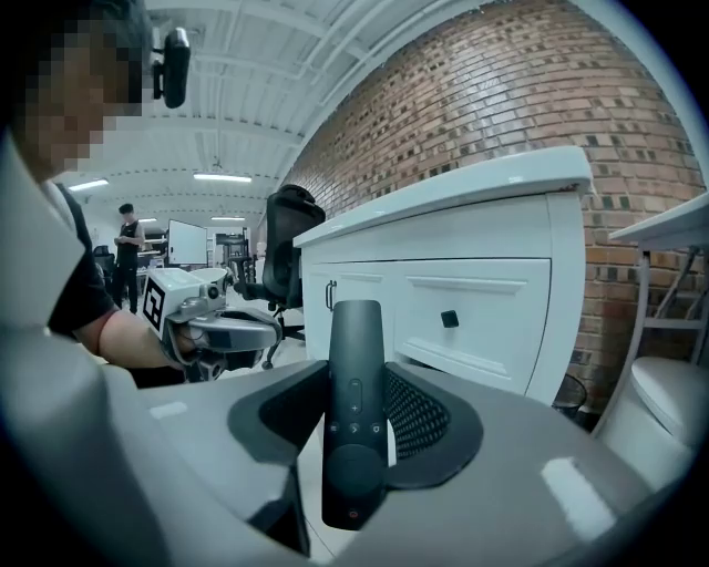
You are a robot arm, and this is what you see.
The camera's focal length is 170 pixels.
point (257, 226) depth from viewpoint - 452.7 cm
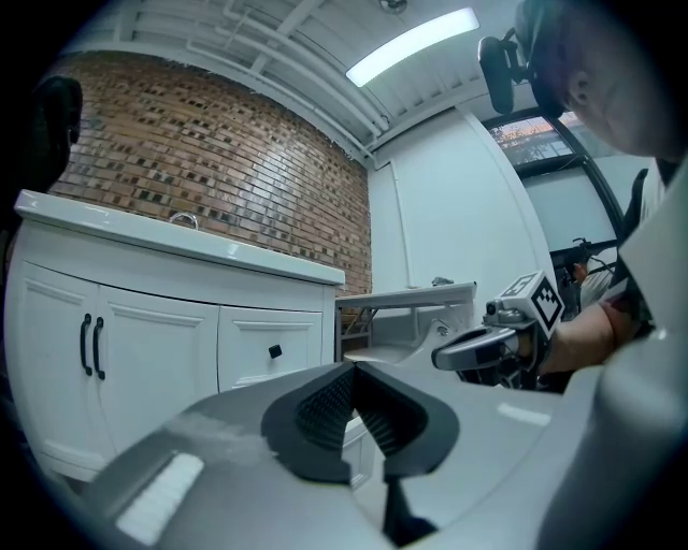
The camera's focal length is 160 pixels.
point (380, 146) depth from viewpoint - 164.0 cm
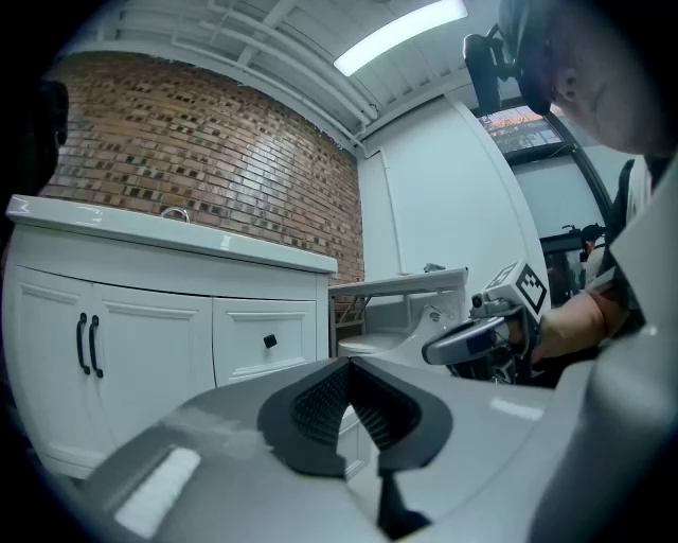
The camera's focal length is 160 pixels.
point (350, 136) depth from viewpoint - 145.9 cm
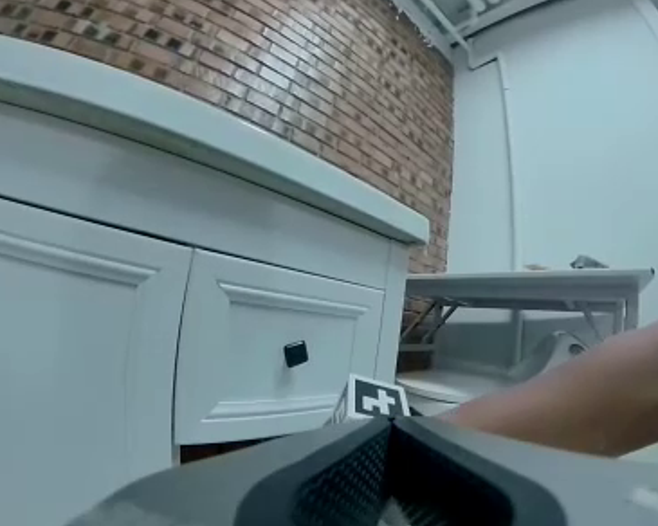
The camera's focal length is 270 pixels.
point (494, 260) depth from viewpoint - 109.6 cm
